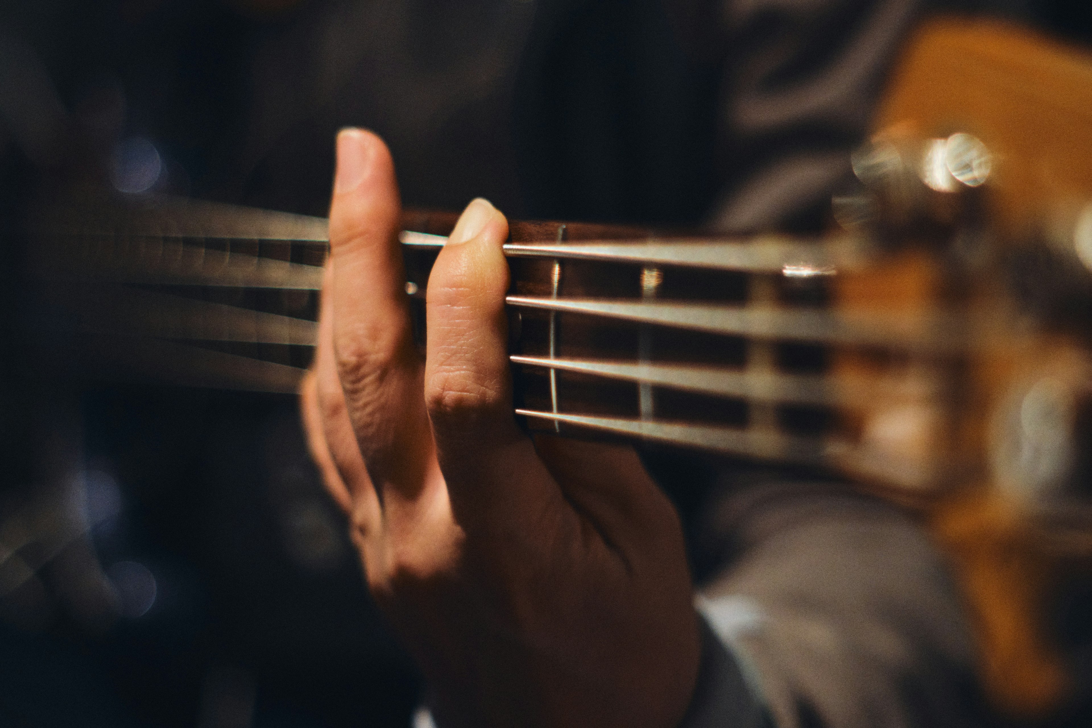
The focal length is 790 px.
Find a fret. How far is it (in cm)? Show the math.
Position in the image: (554, 330)
Edges: (554, 430), (558, 227)
Span in pixels = sqrt((558 - 554)^2 + (430 - 227)^2) = 203 px
Physical span: about 4.5 cm
Depth = focal length * physical span / span in pixels = 790 * 4.5 / 203 = 17.5 cm
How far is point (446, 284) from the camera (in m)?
0.177
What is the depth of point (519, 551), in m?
0.194
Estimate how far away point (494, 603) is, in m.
0.203
